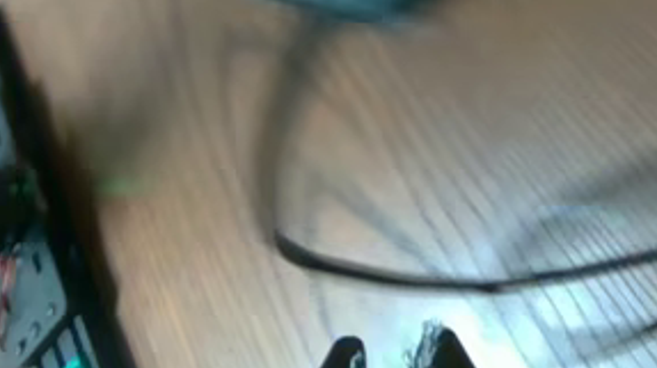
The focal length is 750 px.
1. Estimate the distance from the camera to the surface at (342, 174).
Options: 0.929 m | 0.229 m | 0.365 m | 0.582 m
0.365 m
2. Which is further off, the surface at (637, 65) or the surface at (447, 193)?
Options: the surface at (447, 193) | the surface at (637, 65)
the surface at (447, 193)
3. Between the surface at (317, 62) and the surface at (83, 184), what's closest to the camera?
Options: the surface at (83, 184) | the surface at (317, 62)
the surface at (317, 62)
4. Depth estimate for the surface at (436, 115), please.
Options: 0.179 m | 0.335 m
0.335 m
